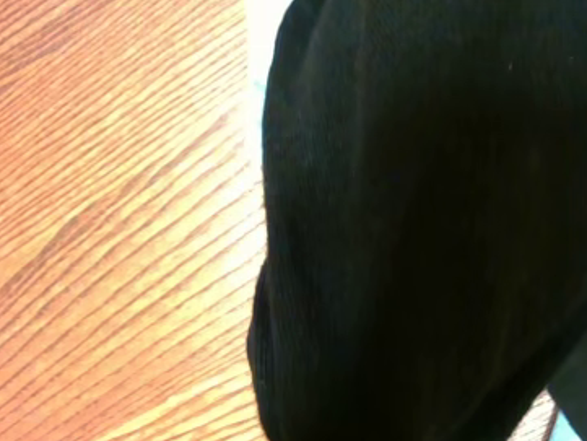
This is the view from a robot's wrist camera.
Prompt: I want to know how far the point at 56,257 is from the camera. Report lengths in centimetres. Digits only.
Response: 32.3

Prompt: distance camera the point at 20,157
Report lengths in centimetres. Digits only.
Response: 32.0

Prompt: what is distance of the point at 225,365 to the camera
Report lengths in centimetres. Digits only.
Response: 30.8

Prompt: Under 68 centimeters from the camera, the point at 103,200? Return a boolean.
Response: True

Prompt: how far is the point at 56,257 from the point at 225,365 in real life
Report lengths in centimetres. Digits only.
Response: 11.8

